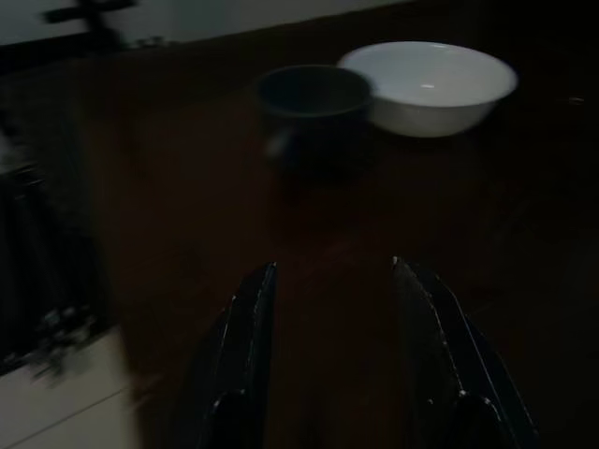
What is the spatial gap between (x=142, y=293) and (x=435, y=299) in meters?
0.189

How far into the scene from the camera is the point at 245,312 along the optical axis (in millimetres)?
81

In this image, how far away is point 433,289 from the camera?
0.288 ft

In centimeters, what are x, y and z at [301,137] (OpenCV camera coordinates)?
(-0.1, -6.2, 27.6)

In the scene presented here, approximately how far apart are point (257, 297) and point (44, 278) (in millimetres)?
1042

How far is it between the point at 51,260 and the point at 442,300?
1.086 meters

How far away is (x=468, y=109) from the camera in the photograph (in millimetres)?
307

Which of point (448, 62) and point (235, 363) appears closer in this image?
point (235, 363)

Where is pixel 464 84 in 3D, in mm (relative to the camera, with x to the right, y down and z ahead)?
(161, -138, 380)

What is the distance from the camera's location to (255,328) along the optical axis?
0.253 feet

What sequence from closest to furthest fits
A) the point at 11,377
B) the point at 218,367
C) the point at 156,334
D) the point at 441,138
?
the point at 218,367, the point at 156,334, the point at 441,138, the point at 11,377

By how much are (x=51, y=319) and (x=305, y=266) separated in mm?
868

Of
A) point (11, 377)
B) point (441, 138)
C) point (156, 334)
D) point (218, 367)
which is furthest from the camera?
point (11, 377)

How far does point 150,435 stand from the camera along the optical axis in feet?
0.542

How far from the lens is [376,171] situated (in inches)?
12.04

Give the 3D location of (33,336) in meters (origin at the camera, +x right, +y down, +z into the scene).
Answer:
(-0.604, 0.255, 0.846)

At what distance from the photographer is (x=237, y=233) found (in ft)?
0.851

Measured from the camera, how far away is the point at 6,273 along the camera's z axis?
901mm

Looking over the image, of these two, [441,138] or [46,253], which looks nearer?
[441,138]

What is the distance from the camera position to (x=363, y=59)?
383 mm

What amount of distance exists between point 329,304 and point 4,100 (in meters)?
1.159

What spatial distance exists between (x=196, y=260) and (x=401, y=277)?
169mm
